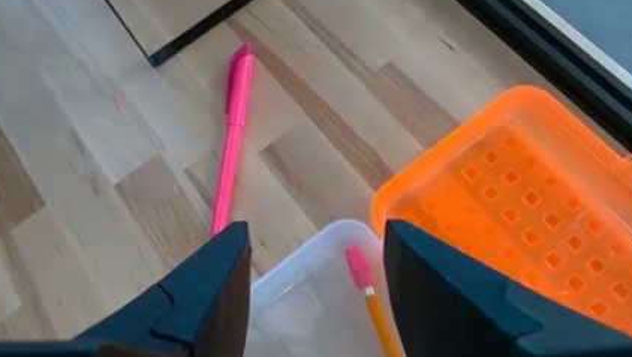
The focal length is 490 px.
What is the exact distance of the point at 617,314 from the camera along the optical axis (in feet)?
0.964

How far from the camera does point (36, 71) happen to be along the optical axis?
1.155 feet

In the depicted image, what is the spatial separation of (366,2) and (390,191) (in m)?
0.154

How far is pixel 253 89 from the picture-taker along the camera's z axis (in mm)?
345

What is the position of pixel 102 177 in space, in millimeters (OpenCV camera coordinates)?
(-148, -1, 326)

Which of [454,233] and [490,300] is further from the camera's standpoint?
[454,233]

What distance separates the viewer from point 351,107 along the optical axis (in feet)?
1.114

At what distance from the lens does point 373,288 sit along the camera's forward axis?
0.296 metres

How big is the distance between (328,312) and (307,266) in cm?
3.0

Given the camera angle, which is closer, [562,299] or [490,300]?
[490,300]

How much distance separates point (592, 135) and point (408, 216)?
0.117 meters

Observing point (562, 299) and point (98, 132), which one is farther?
point (98, 132)

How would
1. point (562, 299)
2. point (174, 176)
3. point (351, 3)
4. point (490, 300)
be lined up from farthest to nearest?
point (351, 3)
point (174, 176)
point (562, 299)
point (490, 300)

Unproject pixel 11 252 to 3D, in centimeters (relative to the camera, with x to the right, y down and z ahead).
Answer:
(-20.4, 5.0, 31.1)

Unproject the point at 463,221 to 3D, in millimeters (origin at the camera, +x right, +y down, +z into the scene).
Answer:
(91, 26, 311)

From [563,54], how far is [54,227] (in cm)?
36.1

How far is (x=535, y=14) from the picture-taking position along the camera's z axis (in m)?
0.339

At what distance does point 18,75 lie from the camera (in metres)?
0.351

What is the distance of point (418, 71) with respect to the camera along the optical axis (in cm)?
34.7

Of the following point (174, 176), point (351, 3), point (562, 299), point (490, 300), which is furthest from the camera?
point (351, 3)

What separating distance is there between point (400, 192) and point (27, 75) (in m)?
0.289

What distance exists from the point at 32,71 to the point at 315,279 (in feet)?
0.867

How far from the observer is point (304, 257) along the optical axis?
1.011 ft
